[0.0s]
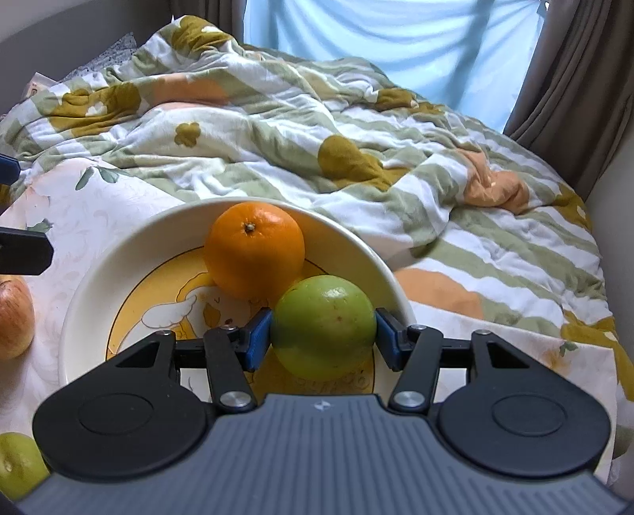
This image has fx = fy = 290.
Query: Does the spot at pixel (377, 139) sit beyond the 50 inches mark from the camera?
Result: No.
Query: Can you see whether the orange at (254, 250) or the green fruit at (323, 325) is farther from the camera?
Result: The orange.
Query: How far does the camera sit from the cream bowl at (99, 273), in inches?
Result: 5.6 inches.
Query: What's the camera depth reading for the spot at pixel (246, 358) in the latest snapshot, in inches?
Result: 3.5 inches.
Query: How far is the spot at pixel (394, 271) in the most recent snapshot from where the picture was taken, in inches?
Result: 16.9 inches.
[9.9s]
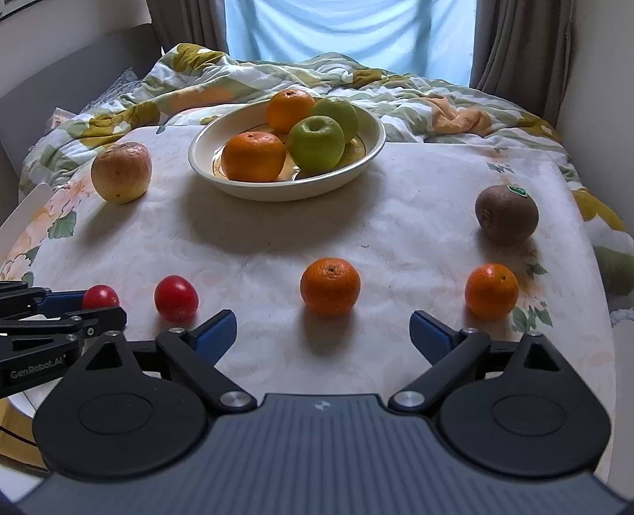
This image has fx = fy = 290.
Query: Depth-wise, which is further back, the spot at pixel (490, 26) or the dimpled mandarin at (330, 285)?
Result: The spot at pixel (490, 26).
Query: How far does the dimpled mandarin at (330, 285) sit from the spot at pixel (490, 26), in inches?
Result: 54.3 inches.
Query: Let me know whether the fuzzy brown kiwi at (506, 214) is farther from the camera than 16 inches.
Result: No.
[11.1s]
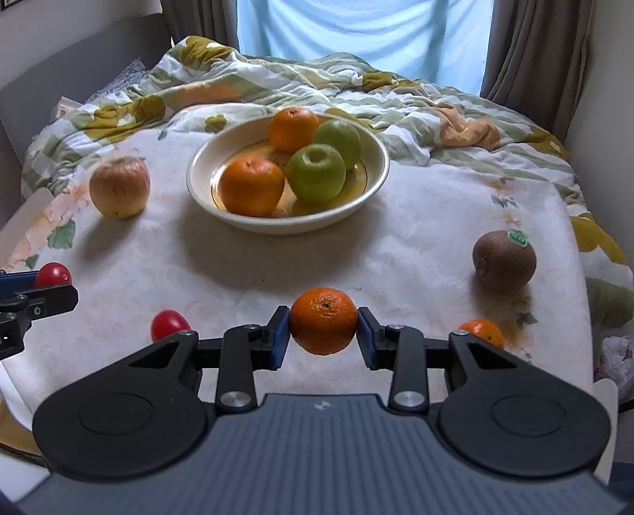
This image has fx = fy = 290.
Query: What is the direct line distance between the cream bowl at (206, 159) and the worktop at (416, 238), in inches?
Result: 9.0 inches.
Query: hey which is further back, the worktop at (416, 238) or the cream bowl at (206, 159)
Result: The cream bowl.
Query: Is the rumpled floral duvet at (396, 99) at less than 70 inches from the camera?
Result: Yes.
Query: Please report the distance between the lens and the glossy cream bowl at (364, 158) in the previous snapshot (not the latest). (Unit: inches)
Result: 9.3 inches.
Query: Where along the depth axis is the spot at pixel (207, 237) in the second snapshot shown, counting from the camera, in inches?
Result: 9.0 inches.
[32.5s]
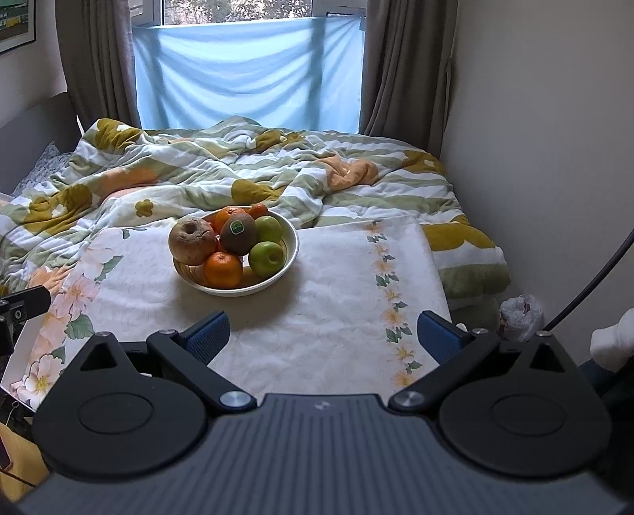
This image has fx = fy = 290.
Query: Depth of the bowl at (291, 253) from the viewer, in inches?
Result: 17.7 inches.
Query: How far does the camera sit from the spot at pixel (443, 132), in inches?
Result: 52.9 inches.
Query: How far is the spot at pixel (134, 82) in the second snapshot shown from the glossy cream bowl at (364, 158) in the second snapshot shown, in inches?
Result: 58.5 inches.
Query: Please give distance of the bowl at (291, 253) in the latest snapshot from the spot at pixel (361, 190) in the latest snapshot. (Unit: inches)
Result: 24.1 inches.
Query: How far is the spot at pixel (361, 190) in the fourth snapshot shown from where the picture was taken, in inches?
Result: 39.3 inches.
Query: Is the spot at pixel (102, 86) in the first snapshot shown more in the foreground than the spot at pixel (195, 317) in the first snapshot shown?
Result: No.
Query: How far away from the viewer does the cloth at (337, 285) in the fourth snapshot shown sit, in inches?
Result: 17.1 inches.
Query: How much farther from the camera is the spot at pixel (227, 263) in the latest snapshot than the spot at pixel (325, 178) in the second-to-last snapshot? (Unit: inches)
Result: 6.0 inches.
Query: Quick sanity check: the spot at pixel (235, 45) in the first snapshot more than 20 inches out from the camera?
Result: Yes.
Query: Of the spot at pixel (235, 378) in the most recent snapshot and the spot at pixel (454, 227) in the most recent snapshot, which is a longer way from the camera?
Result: The spot at pixel (454, 227) in the most recent snapshot.
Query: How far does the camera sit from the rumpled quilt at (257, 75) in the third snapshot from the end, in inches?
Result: 33.8 inches.
